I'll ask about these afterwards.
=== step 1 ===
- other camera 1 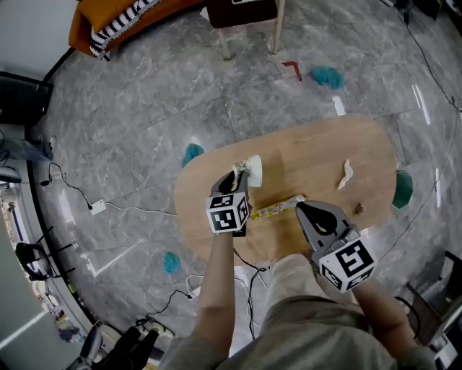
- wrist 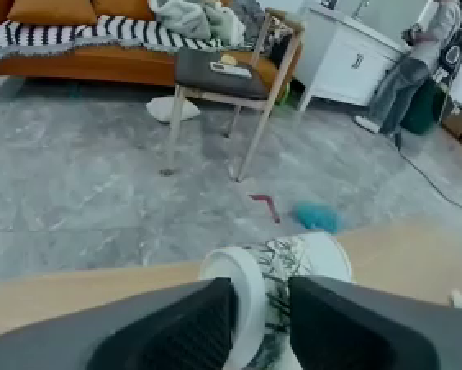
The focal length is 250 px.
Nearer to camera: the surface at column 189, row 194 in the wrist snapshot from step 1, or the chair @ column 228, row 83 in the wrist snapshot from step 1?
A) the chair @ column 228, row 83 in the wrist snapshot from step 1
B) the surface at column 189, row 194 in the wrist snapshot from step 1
A)

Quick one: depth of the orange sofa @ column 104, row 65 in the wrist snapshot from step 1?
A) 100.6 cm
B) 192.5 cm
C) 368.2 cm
A)

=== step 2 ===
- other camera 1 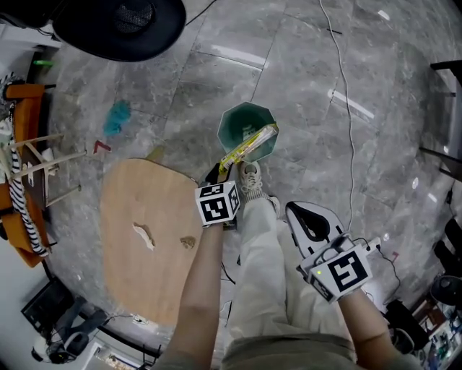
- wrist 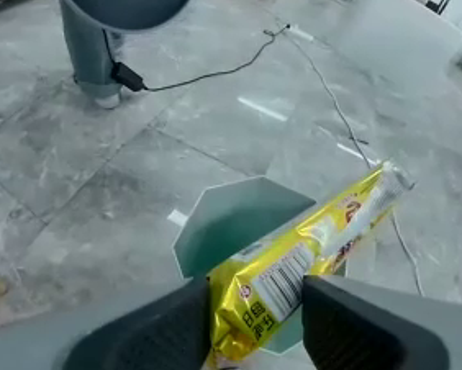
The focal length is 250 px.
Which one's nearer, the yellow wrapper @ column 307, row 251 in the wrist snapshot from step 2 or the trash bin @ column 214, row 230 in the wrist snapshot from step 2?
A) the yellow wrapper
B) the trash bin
A)

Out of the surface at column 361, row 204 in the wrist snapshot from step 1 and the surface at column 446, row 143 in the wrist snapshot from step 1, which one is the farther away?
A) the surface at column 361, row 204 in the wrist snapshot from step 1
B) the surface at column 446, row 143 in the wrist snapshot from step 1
B)

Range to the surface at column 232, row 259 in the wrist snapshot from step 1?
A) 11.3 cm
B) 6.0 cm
A)

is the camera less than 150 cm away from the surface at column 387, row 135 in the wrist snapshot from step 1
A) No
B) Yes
A)

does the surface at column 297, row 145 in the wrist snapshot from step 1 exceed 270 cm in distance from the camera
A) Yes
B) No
B)

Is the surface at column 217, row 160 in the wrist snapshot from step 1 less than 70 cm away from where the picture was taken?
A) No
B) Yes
A)

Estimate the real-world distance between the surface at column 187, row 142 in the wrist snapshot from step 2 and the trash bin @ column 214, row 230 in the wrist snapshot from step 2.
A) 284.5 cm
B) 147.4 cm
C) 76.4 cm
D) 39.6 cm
D)

